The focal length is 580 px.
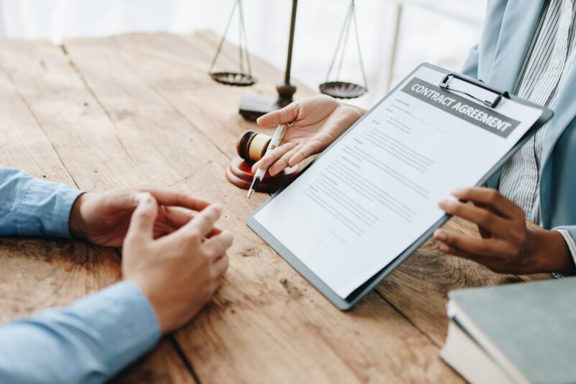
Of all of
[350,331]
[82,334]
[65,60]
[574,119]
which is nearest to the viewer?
[82,334]

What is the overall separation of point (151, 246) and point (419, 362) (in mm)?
371

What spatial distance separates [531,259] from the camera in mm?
894

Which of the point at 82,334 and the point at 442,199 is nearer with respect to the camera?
the point at 82,334

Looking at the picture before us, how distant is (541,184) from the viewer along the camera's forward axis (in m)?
1.15

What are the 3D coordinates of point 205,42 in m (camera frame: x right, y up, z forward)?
(-0.29, 0.52, 2.01)

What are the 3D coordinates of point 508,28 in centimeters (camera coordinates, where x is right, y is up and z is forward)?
(49, 36, 131)

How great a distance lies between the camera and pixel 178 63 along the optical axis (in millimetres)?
1766

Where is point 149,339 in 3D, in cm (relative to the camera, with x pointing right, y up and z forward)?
(-16, -18, 69)

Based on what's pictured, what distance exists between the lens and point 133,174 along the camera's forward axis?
43.7 inches

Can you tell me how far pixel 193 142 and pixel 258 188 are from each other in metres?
0.26

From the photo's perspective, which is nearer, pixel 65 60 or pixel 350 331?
pixel 350 331

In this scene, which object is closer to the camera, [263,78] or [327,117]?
[327,117]

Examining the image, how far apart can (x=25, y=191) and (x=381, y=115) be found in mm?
598

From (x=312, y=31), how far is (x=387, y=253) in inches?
122

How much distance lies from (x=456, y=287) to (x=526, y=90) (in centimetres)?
59

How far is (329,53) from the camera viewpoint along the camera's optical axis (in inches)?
153

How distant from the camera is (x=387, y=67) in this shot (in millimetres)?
3879

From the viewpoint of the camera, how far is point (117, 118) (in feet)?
4.44

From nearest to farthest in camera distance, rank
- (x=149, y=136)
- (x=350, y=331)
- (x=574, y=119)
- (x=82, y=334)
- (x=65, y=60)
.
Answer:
(x=82, y=334), (x=350, y=331), (x=574, y=119), (x=149, y=136), (x=65, y=60)

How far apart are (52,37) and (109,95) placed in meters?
1.47

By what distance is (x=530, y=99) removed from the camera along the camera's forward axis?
49.8 inches

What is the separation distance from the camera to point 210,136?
1.32 m
